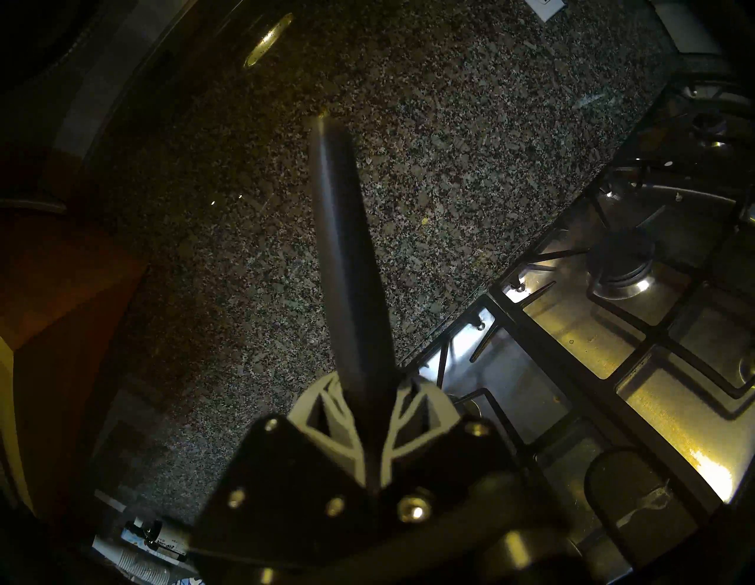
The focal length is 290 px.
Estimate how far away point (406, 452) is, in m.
0.072
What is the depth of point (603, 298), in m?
0.287
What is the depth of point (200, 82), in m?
0.348
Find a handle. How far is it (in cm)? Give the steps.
Position in the image: (349, 277)
Edges: (325, 309), (384, 297)
Size in pixels = √((384 - 325)² + (309 - 297)²) = 60 px
Actual size ≈ 2.2 cm
Distance = focal length × actual size / size in pixels = 290 × 2.2 / 60 = 10.6 cm
